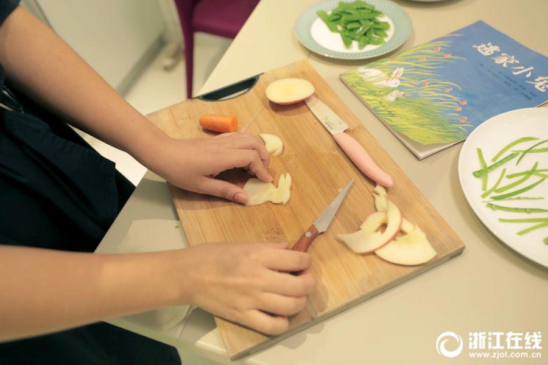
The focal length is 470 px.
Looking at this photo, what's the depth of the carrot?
758 millimeters

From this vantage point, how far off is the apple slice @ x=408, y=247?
604 millimeters

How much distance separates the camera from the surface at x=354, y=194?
667 millimeters

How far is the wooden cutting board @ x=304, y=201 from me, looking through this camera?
668 millimeters

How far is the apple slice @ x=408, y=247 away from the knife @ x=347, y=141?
191 millimeters

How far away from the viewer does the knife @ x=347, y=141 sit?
711 millimeters

